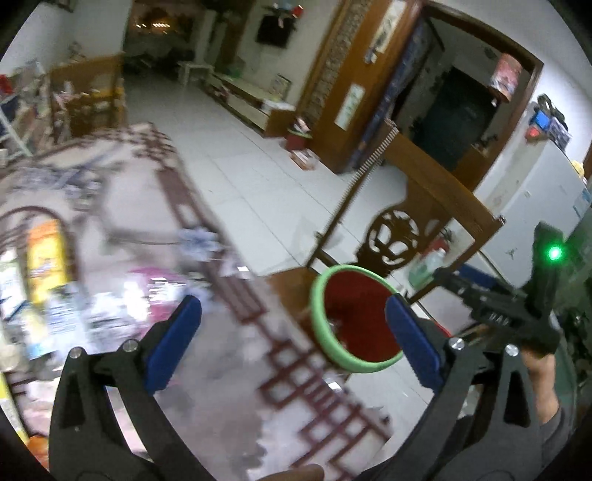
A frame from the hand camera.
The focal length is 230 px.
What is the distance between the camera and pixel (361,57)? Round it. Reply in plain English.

The depth is 5 ft.

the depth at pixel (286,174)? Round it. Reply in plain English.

7 ft or so.

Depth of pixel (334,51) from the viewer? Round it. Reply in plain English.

6 ft.

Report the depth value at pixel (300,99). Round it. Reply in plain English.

About 8 ft.

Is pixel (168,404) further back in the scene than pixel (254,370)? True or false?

false

